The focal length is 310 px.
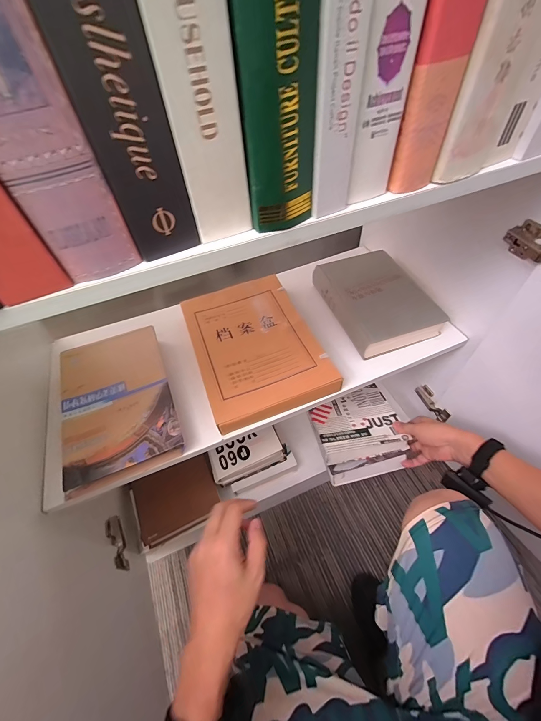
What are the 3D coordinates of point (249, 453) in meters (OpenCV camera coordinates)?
(-0.048, 0.210, 0.690)

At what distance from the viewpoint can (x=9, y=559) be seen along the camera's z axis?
14.07 inches

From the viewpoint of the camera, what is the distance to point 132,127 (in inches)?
6.58

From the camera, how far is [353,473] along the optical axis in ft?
2.17

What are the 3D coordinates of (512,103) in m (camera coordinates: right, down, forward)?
(0.192, -0.204, 0.243)

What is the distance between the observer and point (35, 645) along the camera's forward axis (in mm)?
346

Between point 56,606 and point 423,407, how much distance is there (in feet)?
2.56

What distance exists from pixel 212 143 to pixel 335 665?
0.69 metres

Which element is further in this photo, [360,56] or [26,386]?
[26,386]

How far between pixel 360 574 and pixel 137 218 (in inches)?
34.27

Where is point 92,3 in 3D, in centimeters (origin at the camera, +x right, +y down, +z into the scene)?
(-7.7, -15.4, 13.2)

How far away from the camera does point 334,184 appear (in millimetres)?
232

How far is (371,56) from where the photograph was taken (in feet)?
0.60

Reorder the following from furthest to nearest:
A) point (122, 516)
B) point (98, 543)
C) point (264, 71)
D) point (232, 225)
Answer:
point (122, 516) > point (98, 543) > point (232, 225) > point (264, 71)

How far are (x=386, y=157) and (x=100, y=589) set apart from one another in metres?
0.66

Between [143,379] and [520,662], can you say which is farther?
[143,379]

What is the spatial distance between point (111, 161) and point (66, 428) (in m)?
0.44

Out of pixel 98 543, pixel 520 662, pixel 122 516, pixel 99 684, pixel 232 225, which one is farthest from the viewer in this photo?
pixel 122 516

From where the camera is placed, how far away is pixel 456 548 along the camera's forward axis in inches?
14.15

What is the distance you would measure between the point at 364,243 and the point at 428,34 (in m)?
0.62

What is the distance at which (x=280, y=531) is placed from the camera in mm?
802

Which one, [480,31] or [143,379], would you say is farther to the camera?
[143,379]

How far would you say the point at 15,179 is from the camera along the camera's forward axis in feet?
0.53
